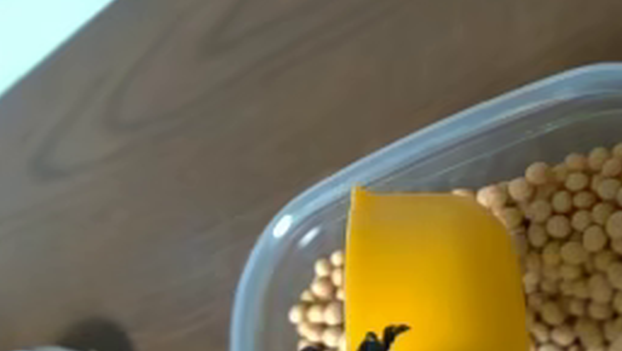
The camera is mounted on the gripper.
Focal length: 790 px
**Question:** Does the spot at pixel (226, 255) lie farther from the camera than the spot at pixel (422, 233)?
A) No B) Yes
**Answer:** B)

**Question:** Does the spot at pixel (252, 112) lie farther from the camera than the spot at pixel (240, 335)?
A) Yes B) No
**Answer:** A)

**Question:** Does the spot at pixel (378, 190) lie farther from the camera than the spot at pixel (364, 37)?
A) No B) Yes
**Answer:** A)

